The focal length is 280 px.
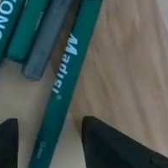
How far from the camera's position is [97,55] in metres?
0.110

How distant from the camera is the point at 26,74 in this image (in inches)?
3.92

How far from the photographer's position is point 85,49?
4.05 inches

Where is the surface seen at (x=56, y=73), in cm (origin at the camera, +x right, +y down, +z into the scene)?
(-1.1, -0.4, 10.7)

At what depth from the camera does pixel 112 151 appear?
0.262 feet

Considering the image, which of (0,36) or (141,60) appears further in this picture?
(141,60)

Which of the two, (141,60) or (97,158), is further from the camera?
(141,60)

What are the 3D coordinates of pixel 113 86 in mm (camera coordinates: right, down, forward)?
(11, 1, 114)

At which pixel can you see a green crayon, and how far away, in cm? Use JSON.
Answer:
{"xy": [63, 88], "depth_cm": 10.2}

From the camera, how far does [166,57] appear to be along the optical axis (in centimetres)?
11.7

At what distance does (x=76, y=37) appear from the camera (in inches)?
3.97

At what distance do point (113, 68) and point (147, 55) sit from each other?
0.047 ft

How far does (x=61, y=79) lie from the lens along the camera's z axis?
0.102 m

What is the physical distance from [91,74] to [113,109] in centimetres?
1.7

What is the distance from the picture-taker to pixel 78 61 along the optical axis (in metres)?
0.102

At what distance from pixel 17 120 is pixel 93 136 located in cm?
3.0

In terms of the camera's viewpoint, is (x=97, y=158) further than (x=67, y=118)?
No

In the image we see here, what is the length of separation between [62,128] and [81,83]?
0.019 metres
